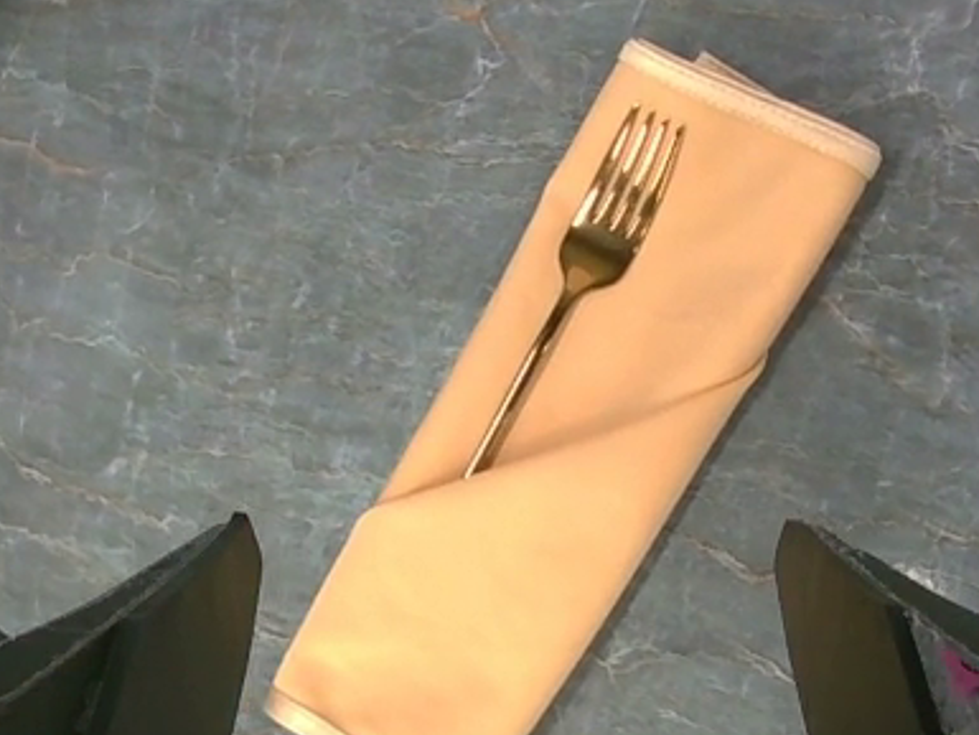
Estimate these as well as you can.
camera to the napkin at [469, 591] distance pls
Report lengths in mm. A rough figure will do. Answer in JSON.
=> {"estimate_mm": 323}
camera to the fork distance pls
Report lengths in mm. A rough figure will do. Answer in JSON.
=> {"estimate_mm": 325}
Must the end effector translate rightward to align with the napkin? Answer in JSON.
=> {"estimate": false}
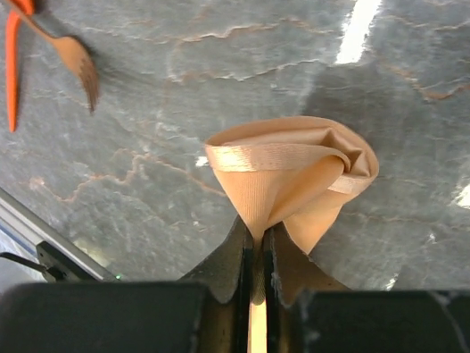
camera to the fork distance pls
Report lengths in mm. A rough figure will do. Answer in JSON.
=> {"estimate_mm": 227}
Must the end effector translate rightward to align with the fork? Answer in JSON.
=> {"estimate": false}
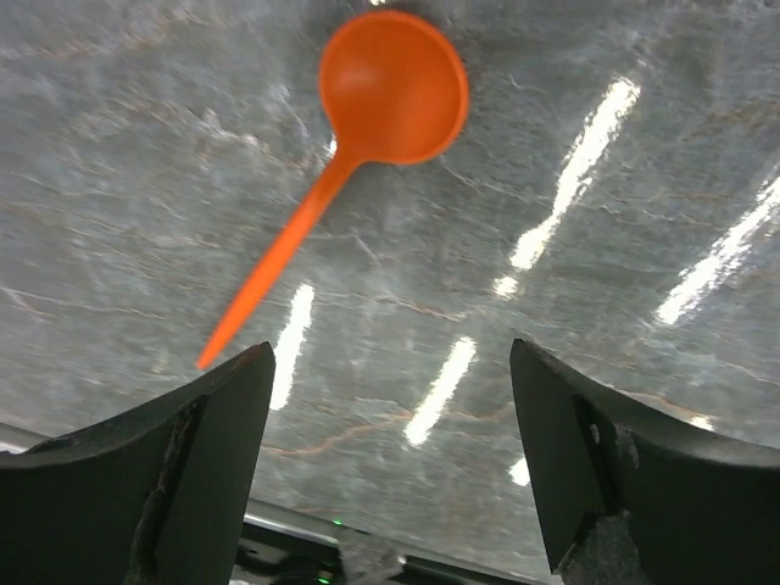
camera to the spoon distance pls
Report lengths in mm. A rough figure will do. Answer in JSON.
=> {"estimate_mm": 125}
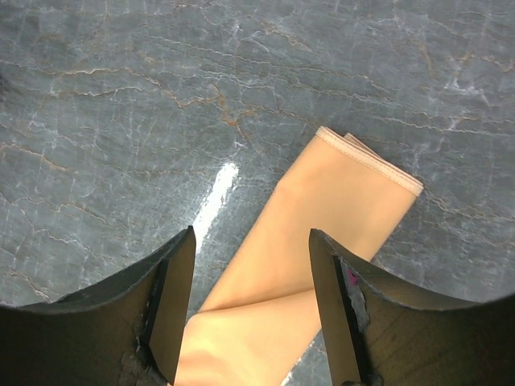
camera to the cloth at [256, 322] distance pls
Report lengths in mm. A rough figure will do. Answer in JSON.
=> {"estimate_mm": 244}
